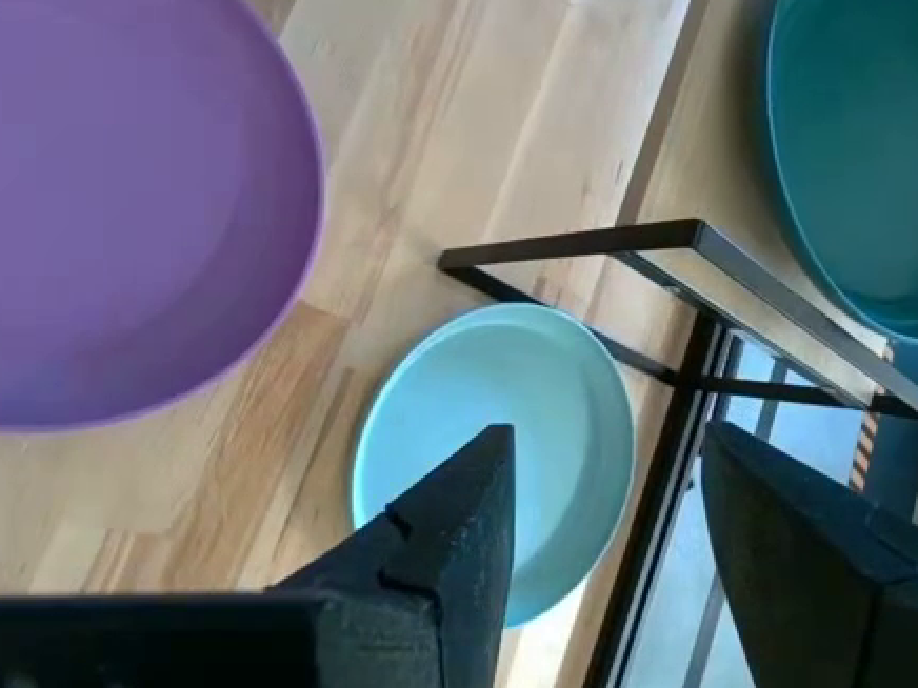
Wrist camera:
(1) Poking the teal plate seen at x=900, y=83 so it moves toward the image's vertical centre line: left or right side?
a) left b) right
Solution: b) right
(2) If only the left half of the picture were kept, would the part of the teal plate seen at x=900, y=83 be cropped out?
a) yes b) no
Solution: a) yes
